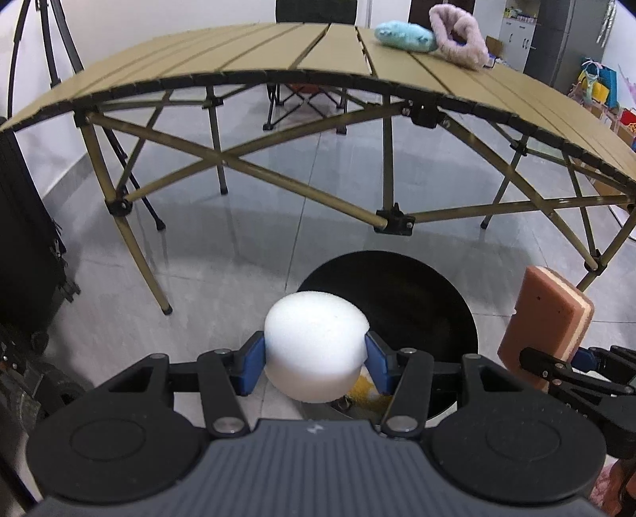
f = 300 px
Tell me which of the point at (284, 222) and the point at (192, 395) sits nearer to the lens. The point at (192, 395).
Report the depth value at the point at (503, 290). (Unit: centimeters) ~68.7 cm.
What's the 3D distance the point at (192, 395) to the point at (414, 241), in centimeters? ~65.8 cm.
Depth of the point at (117, 323) from the viewer, in centimeters? ~56.8 cm.
